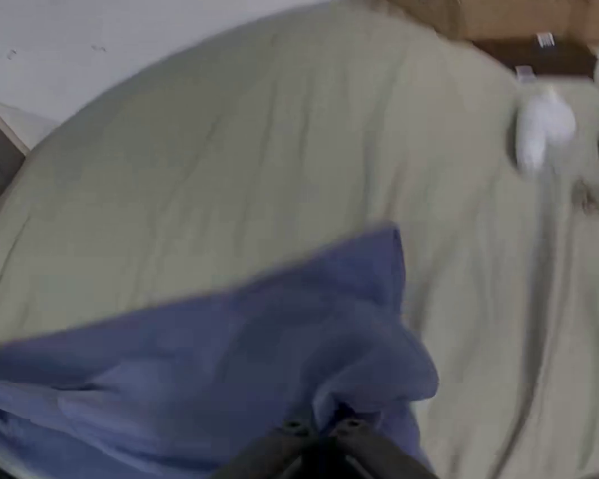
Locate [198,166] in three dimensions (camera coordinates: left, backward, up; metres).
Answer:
(0.131, -0.400, 0.097)

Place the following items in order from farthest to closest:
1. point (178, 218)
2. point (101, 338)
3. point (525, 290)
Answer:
point (178, 218) → point (101, 338) → point (525, 290)

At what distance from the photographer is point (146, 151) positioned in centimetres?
48.7

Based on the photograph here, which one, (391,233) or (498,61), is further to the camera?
(498,61)

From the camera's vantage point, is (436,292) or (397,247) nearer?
(436,292)

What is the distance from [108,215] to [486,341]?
47.1 centimetres

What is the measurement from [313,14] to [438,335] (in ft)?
2.877

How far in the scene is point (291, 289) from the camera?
231 millimetres

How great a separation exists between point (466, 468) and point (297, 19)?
0.954m

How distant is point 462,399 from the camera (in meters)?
0.167

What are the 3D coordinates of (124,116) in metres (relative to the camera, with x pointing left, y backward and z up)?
(0.417, -0.667, 0.303)

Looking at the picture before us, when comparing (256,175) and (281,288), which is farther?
(256,175)

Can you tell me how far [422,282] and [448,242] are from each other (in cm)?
4.3

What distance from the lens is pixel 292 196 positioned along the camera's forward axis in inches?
12.30

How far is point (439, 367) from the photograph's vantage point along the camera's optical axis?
0.183 m

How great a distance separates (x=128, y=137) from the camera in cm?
56.4

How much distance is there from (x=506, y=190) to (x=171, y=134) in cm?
48.7

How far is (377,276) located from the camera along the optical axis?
228 millimetres

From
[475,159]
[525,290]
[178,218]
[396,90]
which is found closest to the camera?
[525,290]

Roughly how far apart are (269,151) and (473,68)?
0.328 metres

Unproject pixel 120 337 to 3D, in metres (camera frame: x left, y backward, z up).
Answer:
(0.157, -0.244, -0.081)

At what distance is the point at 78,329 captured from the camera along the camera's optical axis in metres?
0.281

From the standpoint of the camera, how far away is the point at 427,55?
440 millimetres
